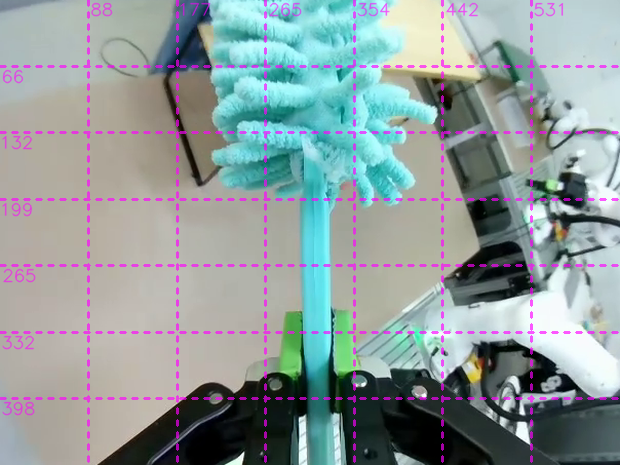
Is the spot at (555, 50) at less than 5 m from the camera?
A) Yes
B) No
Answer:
A) Yes
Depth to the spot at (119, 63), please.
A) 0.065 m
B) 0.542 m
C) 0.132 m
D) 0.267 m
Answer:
B) 0.542 m
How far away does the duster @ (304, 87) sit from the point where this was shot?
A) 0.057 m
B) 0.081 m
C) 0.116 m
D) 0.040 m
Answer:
C) 0.116 m
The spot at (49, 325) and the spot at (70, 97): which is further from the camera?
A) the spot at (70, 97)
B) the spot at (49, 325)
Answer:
A) the spot at (70, 97)
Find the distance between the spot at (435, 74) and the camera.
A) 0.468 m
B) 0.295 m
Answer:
A) 0.468 m
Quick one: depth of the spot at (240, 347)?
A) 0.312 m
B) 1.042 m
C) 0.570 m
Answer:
C) 0.570 m
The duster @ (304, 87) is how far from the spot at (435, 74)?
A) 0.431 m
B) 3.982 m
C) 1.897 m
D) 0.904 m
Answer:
A) 0.431 m
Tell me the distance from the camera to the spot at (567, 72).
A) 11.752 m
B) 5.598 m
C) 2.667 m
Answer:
C) 2.667 m
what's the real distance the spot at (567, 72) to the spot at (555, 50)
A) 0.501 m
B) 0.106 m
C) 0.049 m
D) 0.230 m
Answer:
D) 0.230 m
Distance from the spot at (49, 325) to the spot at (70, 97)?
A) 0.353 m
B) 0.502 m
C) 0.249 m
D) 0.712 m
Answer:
A) 0.353 m
